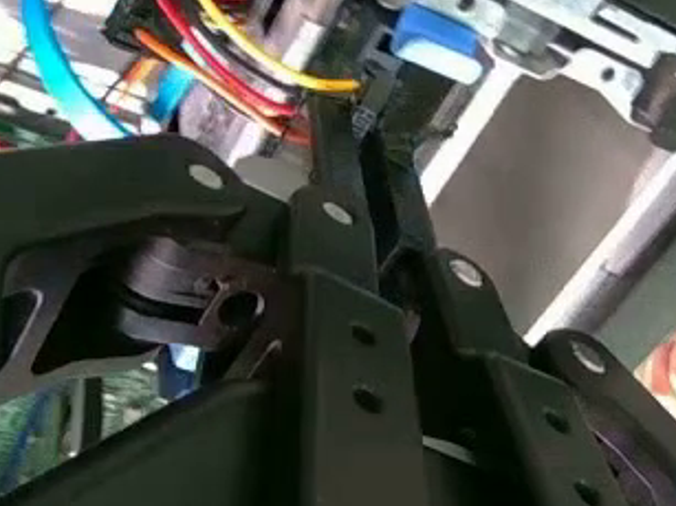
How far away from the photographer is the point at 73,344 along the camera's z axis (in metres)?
0.109

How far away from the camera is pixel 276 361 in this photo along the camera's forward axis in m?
0.095

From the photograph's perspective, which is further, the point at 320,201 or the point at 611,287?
the point at 611,287

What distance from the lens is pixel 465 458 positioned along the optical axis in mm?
98

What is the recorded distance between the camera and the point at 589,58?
17.5 cm

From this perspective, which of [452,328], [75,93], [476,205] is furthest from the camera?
[476,205]

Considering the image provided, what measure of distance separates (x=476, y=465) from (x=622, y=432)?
0.026 metres

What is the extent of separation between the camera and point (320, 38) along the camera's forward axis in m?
0.174

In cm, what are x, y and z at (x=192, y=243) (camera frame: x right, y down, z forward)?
(-1.8, -0.1, 10.8)

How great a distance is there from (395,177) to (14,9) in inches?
8.39

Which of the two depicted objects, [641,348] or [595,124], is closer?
[641,348]

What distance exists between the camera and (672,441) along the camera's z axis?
0.361ft

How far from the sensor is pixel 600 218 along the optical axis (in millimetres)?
203

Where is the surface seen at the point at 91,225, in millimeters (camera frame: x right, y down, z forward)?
(-26, -3, 91)

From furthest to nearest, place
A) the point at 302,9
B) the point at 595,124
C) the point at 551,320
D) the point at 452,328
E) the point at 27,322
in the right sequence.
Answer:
the point at 595,124 > the point at 551,320 > the point at 302,9 > the point at 452,328 > the point at 27,322

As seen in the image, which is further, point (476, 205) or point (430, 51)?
point (476, 205)

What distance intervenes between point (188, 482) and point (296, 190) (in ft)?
0.205

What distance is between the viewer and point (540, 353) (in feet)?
0.405

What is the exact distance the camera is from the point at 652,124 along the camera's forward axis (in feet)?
0.584

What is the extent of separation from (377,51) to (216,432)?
0.108 meters

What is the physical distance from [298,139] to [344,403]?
3.93 inches

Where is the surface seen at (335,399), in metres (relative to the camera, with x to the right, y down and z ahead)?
(0.000, 0.014, 0.082)

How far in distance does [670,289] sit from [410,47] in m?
0.082
